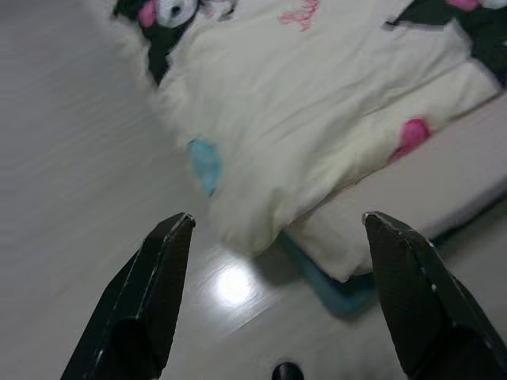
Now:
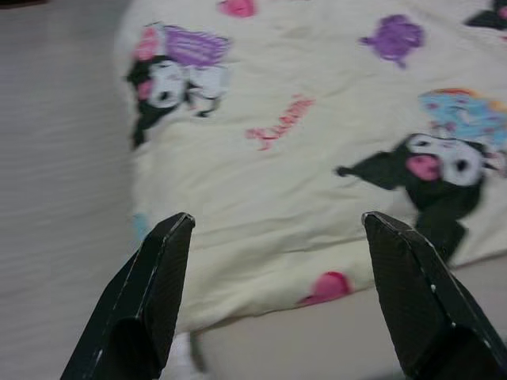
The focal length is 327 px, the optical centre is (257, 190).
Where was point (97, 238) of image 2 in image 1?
[126, 207]
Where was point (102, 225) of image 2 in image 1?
[125, 193]
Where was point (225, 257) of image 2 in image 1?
[314, 135]
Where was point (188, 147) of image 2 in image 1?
[226, 52]
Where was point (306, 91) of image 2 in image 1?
out of view
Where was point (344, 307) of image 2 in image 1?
[429, 149]
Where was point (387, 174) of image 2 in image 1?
[432, 15]
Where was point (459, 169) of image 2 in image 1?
out of view
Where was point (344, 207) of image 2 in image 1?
[405, 56]
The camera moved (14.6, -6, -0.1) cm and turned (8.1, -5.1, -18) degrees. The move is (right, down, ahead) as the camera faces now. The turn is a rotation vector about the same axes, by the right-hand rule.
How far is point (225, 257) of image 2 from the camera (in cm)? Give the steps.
In image 1: (314, 135)
Lens distortion: small
Corrected for the turn = (314, 135) rotated by (-8.1, 5.1, 18) degrees = (351, 205)
Parallax in x = 351 - 225 = 126 px
Pixels from centre = 351 - 257 = 94 px
Depth = (focal length * move right - pixels from centre * move ahead) / parallax = (327 * 14.6 - 94 * (-0.1)) / 126 = (4774.2 - (-9.4)) / 126 = 4783.6 / 126 = 38.0 cm
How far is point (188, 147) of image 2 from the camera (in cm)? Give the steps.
In image 1: (226, 52)
Lens distortion: small
Corrected for the turn = (226, 52) rotated by (-8.1, 5.1, 18) degrees = (291, 105)
Parallax in x = 291 - 188 = 103 px
Pixels from centre = 291 - 257 = 34 px
Depth = (focal length * move right - pixels from centre * move ahead) / parallax = (327 * 14.6 - 34 * (-0.1)) / 103 = (4774.2 - (-3.4)) / 103 = 4777.6 / 103 = 46.4 cm
